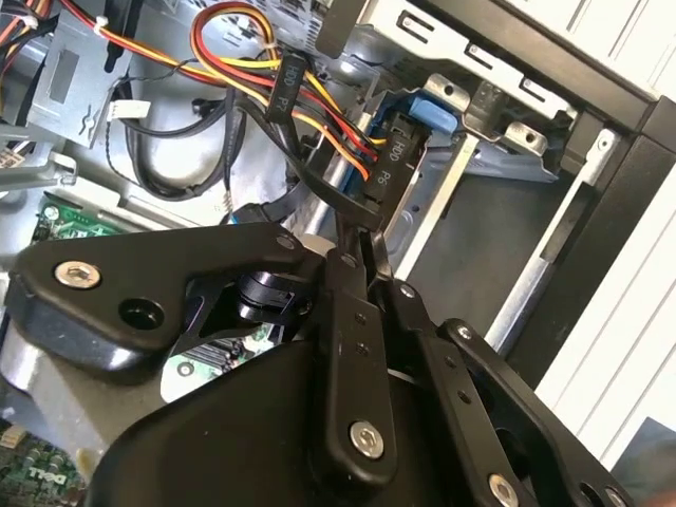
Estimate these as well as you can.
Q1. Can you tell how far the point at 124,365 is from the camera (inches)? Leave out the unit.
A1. 2.6

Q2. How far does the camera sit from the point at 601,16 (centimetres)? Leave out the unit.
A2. 30.7

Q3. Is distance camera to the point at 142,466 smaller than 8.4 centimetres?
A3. Yep.

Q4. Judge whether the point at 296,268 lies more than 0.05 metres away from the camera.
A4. Yep.

